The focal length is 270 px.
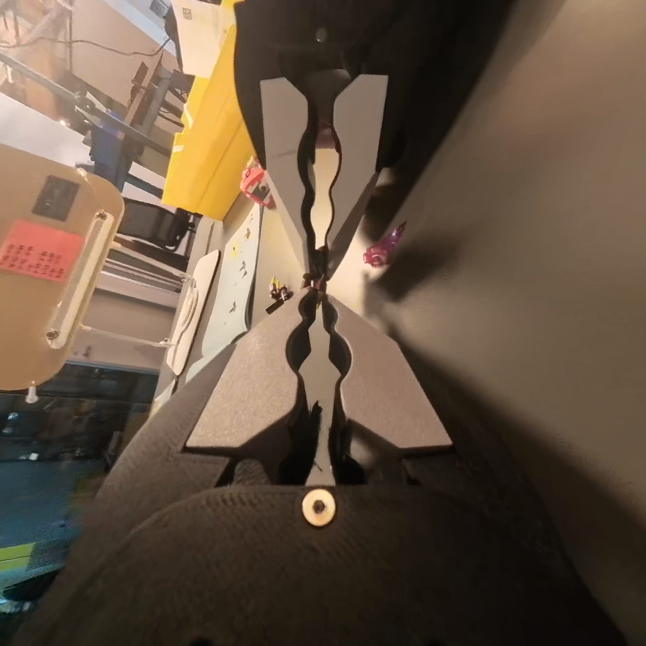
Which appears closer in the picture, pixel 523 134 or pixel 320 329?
pixel 523 134

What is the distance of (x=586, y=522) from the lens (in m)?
0.074

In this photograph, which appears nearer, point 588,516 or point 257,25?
point 588,516

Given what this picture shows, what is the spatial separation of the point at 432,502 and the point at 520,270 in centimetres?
9.4

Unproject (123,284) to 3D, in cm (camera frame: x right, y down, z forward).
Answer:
(-271.0, -51.9, 368.5)

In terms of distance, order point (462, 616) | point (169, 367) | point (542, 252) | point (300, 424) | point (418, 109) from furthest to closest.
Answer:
1. point (169, 367)
2. point (418, 109)
3. point (542, 252)
4. point (300, 424)
5. point (462, 616)

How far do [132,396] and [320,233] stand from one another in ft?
14.488

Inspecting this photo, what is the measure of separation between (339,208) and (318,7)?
0.084m

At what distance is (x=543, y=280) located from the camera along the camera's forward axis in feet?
0.321

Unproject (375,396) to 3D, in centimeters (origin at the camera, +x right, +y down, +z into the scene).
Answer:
(1.5, 2.1, 7.7)

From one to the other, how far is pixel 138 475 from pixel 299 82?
18.2cm

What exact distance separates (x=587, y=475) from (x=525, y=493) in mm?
40

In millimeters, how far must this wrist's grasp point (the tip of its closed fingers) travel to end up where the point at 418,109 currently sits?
140

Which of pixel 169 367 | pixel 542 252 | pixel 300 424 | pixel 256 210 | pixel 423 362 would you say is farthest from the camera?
pixel 169 367

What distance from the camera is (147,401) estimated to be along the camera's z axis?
3650mm

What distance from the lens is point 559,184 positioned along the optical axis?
10.2 centimetres

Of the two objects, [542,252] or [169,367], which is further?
[169,367]

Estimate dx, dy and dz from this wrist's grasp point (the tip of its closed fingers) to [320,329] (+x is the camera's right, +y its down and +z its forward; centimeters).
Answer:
(-0.2, 2.0, 3.9)

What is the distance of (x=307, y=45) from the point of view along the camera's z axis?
12.6 centimetres

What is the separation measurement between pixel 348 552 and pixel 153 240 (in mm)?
3705

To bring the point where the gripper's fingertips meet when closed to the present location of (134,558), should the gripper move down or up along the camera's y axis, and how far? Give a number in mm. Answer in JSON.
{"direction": "down", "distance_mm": 53}

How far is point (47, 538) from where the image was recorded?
3.475 metres

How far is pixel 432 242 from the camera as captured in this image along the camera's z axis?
0.456 ft

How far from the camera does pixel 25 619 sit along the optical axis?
7.600ft

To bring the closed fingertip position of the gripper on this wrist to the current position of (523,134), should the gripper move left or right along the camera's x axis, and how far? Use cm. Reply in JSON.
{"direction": "right", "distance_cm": 8.7}

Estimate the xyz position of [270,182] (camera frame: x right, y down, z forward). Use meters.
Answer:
(-0.029, -0.078, 0.150)

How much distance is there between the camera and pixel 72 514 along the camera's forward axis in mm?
3628
